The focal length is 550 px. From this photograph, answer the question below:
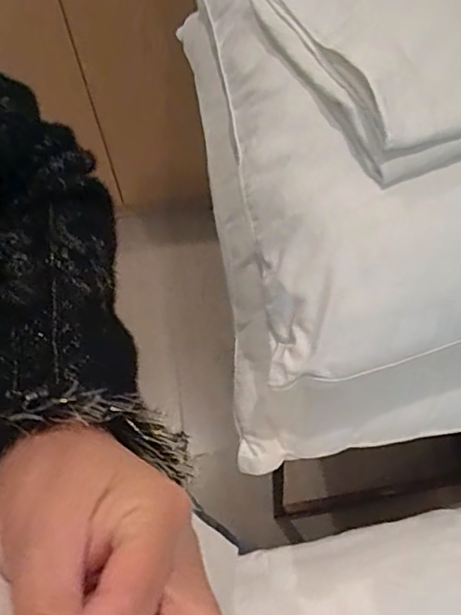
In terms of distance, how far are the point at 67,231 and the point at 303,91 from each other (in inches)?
9.05

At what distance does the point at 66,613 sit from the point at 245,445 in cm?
29.9

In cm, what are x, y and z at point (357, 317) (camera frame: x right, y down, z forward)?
(8.8, 0.6, 37.2)

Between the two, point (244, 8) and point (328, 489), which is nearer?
point (244, 8)

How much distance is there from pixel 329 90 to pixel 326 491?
0.858 m

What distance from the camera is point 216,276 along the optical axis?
4.848ft

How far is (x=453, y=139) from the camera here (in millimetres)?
366

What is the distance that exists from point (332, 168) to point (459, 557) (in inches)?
15.27

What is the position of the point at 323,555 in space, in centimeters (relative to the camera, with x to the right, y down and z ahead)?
(9.0, 23.9, 52.4)

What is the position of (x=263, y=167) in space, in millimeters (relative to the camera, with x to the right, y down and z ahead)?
(27, -109, 433)

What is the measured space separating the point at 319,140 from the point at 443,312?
0.156 meters

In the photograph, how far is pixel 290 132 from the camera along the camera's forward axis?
1.398 feet

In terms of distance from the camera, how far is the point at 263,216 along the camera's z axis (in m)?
0.420

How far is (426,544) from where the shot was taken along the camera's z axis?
52.0 centimetres

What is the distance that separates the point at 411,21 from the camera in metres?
0.433

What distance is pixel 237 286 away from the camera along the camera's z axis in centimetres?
56.4

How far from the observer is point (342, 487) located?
107.2 centimetres

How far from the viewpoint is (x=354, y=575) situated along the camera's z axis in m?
0.508

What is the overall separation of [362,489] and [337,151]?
0.837m

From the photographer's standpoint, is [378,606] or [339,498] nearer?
[378,606]

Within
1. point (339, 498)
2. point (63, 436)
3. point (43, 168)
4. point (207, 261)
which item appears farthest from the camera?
point (207, 261)

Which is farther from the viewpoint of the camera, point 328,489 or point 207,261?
point 207,261

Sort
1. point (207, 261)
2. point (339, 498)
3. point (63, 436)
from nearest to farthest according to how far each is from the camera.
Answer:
point (63, 436) → point (339, 498) → point (207, 261)
